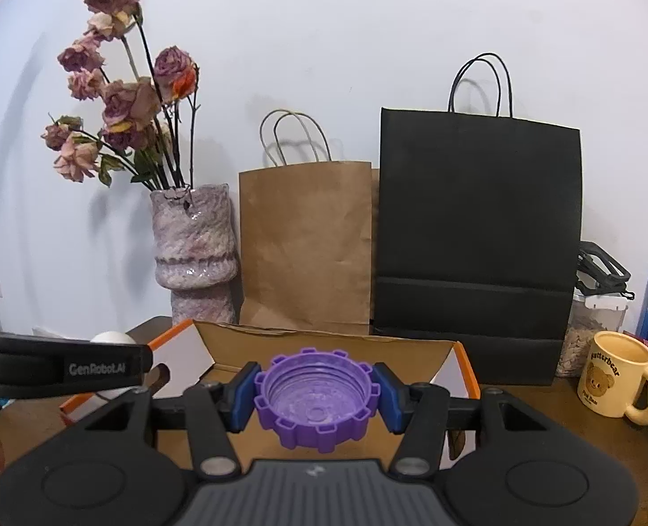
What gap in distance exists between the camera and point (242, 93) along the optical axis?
49.4 centimetres

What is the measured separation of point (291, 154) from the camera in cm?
49.7

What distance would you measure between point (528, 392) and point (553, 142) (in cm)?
30.5

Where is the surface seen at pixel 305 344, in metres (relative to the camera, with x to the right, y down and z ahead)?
(-0.022, 0.095, 0.374)

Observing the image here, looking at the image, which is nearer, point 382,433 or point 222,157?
point 382,433

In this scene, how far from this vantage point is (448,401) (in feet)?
0.273

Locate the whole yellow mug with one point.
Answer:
[617, 377]

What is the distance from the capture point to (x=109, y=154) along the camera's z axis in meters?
0.450

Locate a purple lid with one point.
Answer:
(318, 399)

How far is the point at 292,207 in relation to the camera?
453 mm

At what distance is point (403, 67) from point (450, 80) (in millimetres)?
71

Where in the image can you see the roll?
[110,336]

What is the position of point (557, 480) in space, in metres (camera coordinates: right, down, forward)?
(0.044, 0.039, 0.040)

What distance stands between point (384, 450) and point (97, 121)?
83.5 centimetres

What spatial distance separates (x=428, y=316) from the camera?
1.231 feet

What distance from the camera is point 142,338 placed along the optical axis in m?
0.496

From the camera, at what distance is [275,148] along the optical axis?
0.501 meters

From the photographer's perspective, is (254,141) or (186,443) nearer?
(186,443)

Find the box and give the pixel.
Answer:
(328, 344)

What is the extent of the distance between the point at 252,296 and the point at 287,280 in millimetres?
77

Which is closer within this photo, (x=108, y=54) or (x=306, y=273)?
(x=306, y=273)
